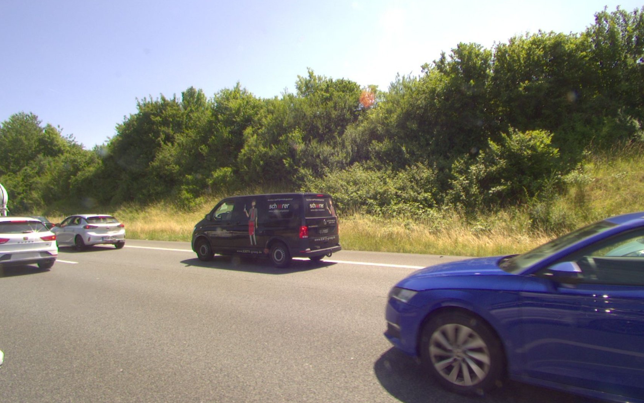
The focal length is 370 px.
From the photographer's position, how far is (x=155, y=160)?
35.3 meters

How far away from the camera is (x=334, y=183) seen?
22.1 meters

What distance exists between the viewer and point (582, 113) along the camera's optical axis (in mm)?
20397

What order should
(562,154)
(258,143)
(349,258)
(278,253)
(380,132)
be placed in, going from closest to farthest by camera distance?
(278,253) → (349,258) → (562,154) → (380,132) → (258,143)

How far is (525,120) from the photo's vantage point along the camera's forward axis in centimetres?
2000

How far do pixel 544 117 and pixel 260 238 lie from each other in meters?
18.0

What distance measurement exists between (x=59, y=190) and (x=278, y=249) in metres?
47.8

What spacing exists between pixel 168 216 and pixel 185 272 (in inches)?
869

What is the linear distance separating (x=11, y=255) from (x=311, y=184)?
16833 mm

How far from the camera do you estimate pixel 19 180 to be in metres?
50.1

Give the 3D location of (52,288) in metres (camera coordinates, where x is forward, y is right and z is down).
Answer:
(7.55, -5.33, 1.66)

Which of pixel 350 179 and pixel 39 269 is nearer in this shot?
pixel 39 269

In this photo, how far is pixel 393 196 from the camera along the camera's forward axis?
18844 millimetres

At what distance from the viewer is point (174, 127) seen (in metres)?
37.8

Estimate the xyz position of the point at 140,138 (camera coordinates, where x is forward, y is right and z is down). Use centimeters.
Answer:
(3653, -1736, -585)

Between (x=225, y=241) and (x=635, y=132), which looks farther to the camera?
(x=635, y=132)

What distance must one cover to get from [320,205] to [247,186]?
20391 mm

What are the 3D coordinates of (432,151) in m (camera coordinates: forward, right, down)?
(22.59, 6.77, -2.94)

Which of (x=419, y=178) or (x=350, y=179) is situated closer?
(x=419, y=178)

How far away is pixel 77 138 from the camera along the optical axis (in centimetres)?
6124

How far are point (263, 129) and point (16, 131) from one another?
147 feet

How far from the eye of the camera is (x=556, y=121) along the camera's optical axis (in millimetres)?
20180

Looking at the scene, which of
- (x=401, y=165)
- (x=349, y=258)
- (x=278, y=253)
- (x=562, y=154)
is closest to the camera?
(x=278, y=253)
